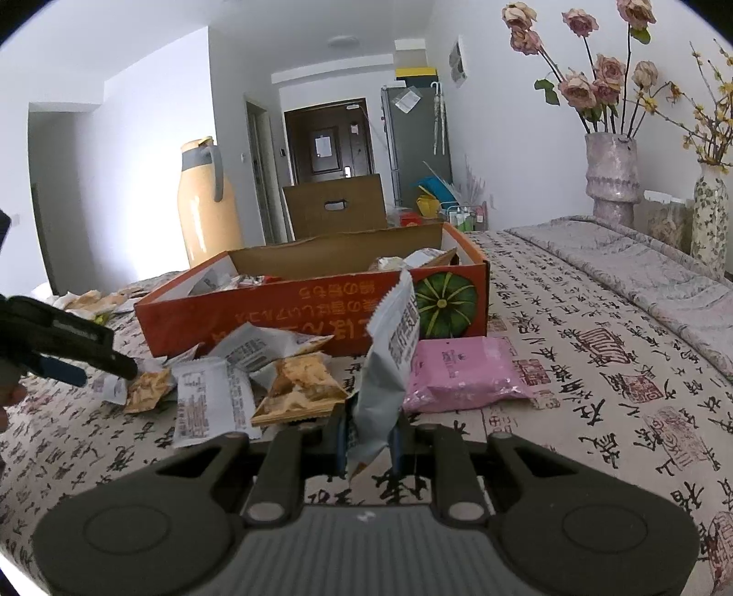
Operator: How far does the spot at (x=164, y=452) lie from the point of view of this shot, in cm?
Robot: roughly 19.2 centimetres
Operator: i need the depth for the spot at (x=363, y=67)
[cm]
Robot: roughly 358.3 centimetres
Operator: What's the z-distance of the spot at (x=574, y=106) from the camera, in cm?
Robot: roughly 43.6 centimetres
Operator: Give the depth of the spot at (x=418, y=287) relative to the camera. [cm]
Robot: roughly 25.3 centimetres
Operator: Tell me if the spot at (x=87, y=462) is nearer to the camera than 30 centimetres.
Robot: yes
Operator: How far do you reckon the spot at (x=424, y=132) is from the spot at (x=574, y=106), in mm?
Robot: roughly 2706 millimetres
